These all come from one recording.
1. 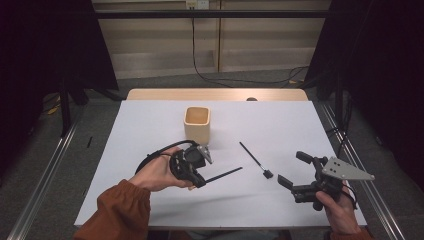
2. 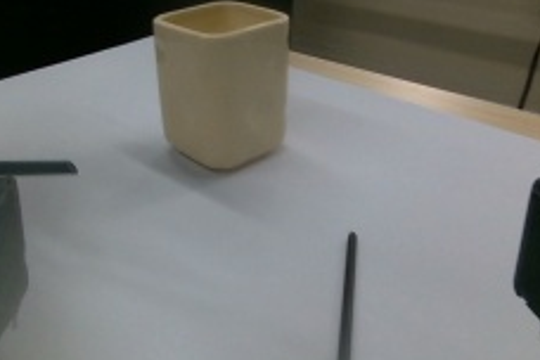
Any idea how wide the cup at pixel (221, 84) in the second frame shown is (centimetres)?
approximately 9.8 cm
